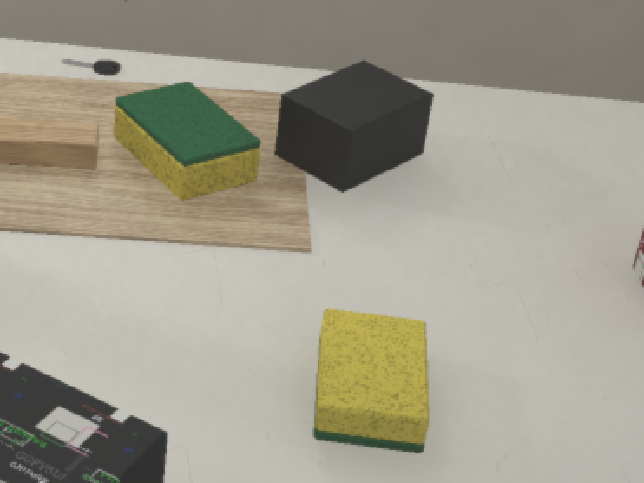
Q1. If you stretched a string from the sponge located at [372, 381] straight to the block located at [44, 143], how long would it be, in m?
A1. 0.321

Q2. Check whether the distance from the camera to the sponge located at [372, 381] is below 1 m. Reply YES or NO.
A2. YES

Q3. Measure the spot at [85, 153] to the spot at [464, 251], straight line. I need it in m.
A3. 0.270

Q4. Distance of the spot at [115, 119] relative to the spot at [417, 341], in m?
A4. 0.314

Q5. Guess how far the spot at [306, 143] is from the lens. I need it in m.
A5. 1.034

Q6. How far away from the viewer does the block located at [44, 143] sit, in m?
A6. 0.999

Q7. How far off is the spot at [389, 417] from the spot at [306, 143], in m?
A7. 0.293

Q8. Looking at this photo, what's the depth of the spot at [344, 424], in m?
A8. 0.802

